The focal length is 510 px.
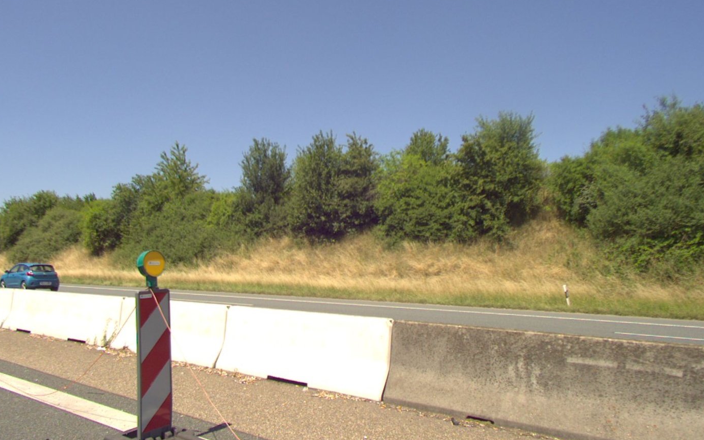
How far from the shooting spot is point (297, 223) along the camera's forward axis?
36.1 meters

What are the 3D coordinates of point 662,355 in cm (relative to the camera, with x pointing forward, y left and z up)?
(881, -511, -218)

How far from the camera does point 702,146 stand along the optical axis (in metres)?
24.3

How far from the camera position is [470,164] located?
31.9 metres

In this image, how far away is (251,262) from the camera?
3602 centimetres

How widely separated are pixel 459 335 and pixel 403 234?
2124 centimetres

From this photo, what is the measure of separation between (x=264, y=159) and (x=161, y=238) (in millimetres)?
10852

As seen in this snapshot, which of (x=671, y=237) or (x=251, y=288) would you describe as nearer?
(x=671, y=237)

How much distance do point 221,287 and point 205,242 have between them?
9.39 metres

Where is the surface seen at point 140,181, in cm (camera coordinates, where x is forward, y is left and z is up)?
(5032, 2156, 385)

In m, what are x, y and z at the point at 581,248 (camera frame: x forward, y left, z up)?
(25.67, -11.00, -1.36)

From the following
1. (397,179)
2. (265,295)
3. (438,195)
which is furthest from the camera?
(397,179)

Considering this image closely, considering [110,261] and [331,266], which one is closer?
[331,266]

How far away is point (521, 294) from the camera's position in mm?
21526

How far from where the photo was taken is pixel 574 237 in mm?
26970

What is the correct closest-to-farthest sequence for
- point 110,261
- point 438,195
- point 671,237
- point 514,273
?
point 671,237 < point 514,273 < point 438,195 < point 110,261

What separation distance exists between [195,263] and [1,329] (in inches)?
1106

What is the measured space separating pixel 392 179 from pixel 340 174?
13.7 feet

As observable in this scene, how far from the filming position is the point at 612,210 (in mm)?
24058

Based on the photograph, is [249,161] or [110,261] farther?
[110,261]

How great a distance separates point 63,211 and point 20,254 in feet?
22.4

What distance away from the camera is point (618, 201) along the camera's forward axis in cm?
2473

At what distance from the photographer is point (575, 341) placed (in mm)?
10476
